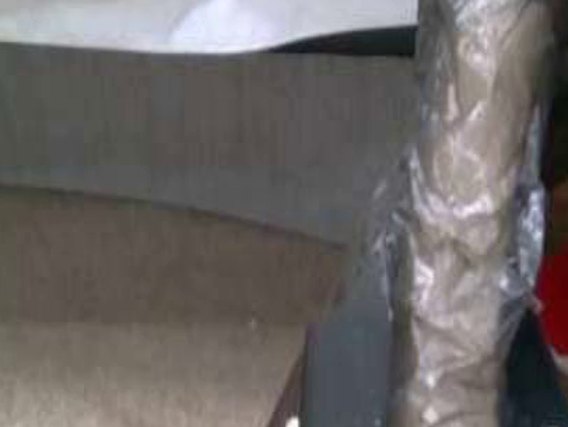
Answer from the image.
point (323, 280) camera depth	63.1 cm
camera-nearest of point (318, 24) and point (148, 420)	point (318, 24)
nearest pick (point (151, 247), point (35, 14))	point (35, 14)
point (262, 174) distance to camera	62.7 cm
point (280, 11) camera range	39.5 cm
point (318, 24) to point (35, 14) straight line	16.9 cm
